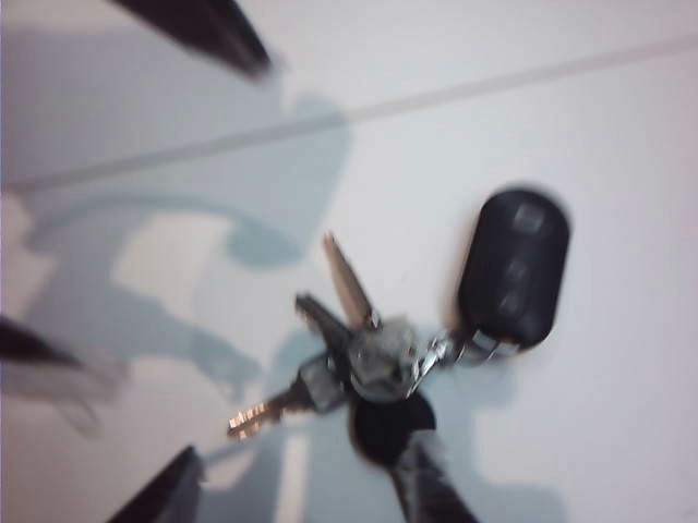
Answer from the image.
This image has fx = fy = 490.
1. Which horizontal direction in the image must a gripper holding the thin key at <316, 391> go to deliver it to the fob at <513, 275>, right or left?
right
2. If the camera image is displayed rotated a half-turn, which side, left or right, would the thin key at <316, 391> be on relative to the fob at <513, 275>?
right
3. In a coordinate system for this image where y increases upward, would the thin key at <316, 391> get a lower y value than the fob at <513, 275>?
yes
